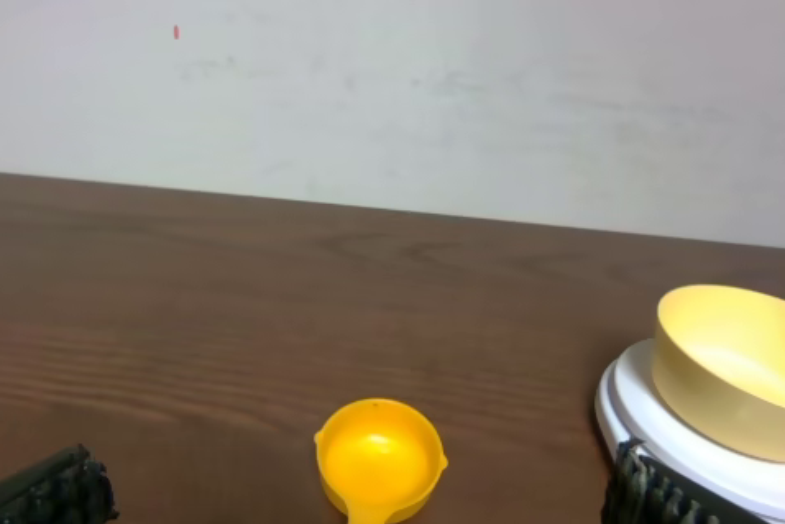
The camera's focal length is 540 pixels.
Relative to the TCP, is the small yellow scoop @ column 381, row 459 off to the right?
Yes.
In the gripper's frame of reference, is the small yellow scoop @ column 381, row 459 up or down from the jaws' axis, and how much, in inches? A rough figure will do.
5 down
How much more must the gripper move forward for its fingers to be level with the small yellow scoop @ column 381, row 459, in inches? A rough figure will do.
6
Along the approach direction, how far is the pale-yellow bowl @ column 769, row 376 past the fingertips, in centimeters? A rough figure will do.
21
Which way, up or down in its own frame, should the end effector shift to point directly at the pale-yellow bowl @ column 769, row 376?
down
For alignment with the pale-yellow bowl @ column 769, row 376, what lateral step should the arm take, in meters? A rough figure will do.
0.26 to the right
